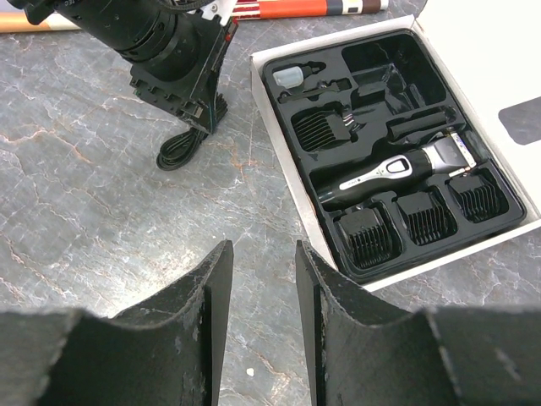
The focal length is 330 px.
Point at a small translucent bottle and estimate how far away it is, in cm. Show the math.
Pixel: (297, 78)
Endpoints: (275, 82), (320, 69)
Size in the image = sqrt((320 - 275)**2 + (82 - 69)**2) = 47 px
Physical size ~ 5.4 cm
Distance = focal length * physical size / size in the image = 330 * 5.4 / 47 = 37.9 cm
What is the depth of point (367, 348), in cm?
4.9
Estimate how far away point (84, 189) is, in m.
0.366
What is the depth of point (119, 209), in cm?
36.0
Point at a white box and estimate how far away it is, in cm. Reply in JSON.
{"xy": [297, 186], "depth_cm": 34.3}
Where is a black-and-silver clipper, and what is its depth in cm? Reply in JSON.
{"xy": [397, 173], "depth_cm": 33.0}
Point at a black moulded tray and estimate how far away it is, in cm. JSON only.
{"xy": [380, 72], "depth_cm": 42.2}
